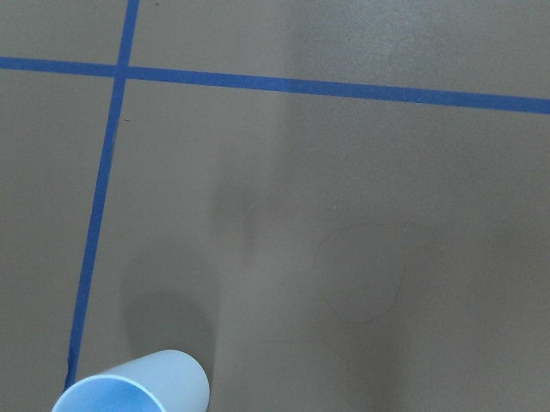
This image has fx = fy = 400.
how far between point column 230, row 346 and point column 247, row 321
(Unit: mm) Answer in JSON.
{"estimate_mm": 22}
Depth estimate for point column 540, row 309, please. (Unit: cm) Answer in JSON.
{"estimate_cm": 25.8}
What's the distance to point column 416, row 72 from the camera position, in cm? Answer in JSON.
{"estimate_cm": 27.9}
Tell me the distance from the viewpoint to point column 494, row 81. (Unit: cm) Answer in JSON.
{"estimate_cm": 27.0}
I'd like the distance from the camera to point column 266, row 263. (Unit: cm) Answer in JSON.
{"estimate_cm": 28.6}
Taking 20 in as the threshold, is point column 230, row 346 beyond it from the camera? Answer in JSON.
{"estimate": false}
